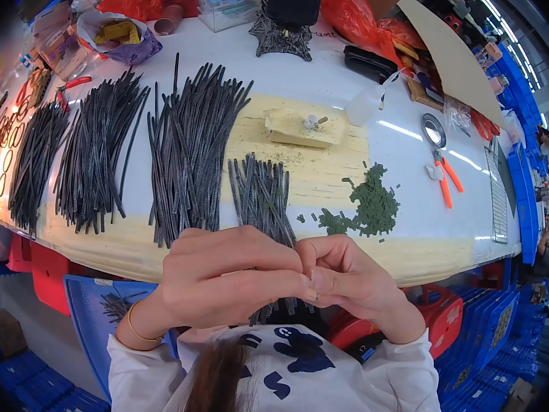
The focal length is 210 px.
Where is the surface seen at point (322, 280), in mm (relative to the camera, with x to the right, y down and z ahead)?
(32, 50, 132)

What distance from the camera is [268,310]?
231 mm

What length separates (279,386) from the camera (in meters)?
0.191

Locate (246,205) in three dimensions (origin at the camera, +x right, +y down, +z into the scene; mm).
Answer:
(-33, 0, 245)

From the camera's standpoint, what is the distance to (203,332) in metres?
0.346

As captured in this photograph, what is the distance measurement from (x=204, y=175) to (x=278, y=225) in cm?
10.2

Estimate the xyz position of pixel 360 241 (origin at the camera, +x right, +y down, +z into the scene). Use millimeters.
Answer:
(118, 48, 270)

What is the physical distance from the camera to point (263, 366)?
0.214 m

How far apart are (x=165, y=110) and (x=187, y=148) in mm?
85

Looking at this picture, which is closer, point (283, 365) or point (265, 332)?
point (283, 365)

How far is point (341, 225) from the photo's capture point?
0.877ft

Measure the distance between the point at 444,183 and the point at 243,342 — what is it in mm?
442

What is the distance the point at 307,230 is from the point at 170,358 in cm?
26.7

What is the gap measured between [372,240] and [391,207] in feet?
0.201

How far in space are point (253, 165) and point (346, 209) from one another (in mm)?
135

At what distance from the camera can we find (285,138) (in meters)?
0.268

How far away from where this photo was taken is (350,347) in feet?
1.667

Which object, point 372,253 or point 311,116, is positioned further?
point 372,253

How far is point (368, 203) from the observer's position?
10.82 inches

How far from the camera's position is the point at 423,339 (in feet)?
0.715
